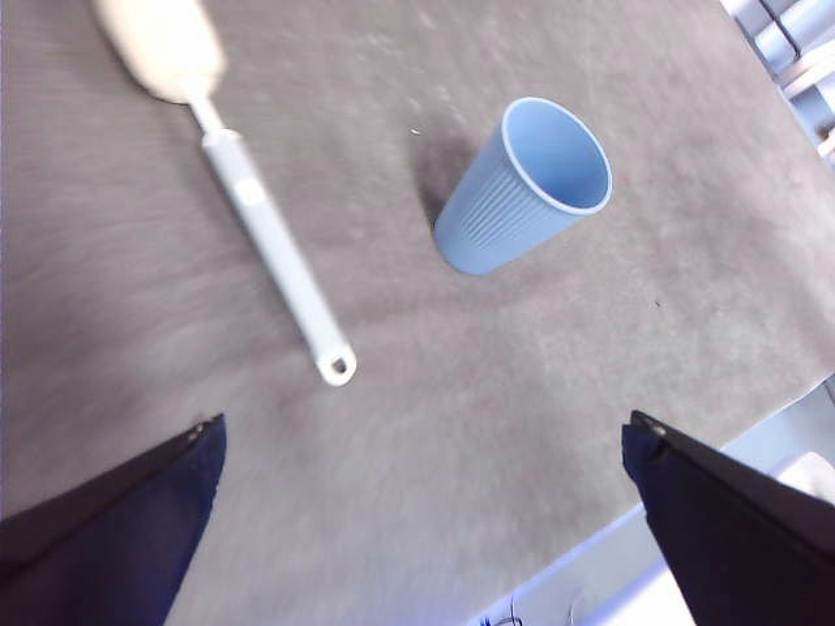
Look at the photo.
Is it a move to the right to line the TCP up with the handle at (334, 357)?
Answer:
No.
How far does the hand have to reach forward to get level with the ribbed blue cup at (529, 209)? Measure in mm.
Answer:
229 millimeters.
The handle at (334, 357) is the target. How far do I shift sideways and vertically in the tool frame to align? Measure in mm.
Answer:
54 millimeters left, 73 millimeters down.
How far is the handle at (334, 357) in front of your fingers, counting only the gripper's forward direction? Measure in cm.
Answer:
20.0 centimeters.
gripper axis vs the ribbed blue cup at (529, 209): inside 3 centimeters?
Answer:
No.
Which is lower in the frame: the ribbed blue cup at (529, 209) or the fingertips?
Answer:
The fingertips.
